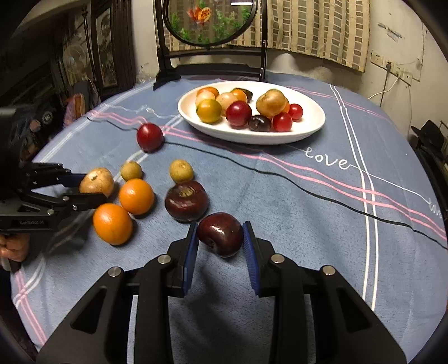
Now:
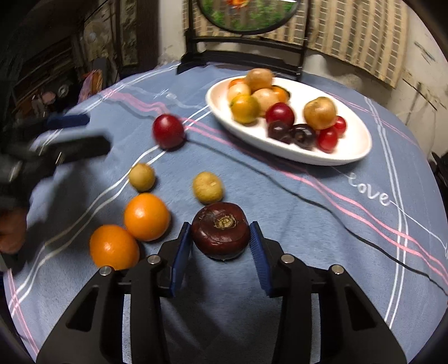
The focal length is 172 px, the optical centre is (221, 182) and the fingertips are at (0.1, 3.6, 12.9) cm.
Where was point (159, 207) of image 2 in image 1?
[145, 186]
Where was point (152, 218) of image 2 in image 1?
[140, 194]
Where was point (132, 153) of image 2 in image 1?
[122, 158]
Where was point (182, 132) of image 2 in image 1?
[160, 136]
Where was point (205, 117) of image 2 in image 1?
[180, 123]
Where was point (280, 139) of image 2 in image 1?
[238, 129]
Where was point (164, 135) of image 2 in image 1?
[146, 139]
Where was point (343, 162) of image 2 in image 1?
[295, 138]
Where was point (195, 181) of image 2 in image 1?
[170, 166]
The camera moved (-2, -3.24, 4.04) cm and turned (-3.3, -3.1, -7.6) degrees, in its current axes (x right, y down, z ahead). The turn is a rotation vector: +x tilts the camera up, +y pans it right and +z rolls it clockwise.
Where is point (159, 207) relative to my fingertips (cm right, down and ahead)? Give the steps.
Same point in image 1: (145, 186)
Lens distortion: small
Corrected for the turn = (145, 186) rotated by (3.3, 3.1, 7.6) degrees = (156, 167)
Disparity in y = 167 - 207 = -40 px
Pixels from centre = 167 - 182 = -15 px
Depth = (focal length · move down - pixels from centre · move ahead) / disparity = (172 · (-3.24) - (-15) · 4.04) / (-40) = (-557.28 - (-60.6)) / (-40) = -496.68 / (-40) = 12.4 cm
Right of the camera ≈ -4.8 cm
Down from the camera ≈ 1.9 cm
Offset = (right, down, depth) - fingertips = (-4.8, 1.9, 12.4) - (0.1, 3.6, 12.9) = (-4.9, -1.7, -0.5) cm
Would closing now pinch that exact spot? maybe
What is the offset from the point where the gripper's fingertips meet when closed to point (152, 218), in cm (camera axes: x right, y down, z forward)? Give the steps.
Same point in image 1: (140, 194)
Lens distortion: small
Corrected for the turn = (140, 194) rotated by (3.3, 3.1, 7.6) degrees = (151, 174)
Disparity in y = 174 - 218 = -44 px
Pixels from centre = 174 - 182 = -8 px
Depth = (focal length · move down - pixels from centre · move ahead) / disparity = (172 · (-3.24) - (-8) · 4.04) / (-44) = (-557.28 - (-32.32)) / (-44) = -524.96 / (-44) = 11.9 cm
Right of the camera ≈ -5.1 cm
Down from the camera ≈ 2.7 cm
Offset = (right, down, depth) - fingertips = (-5.1, 2.7, 11.9) - (0.1, 3.6, 12.9) = (-5.2, -0.9, -1.0) cm
Would closing now pinch that exact spot? no
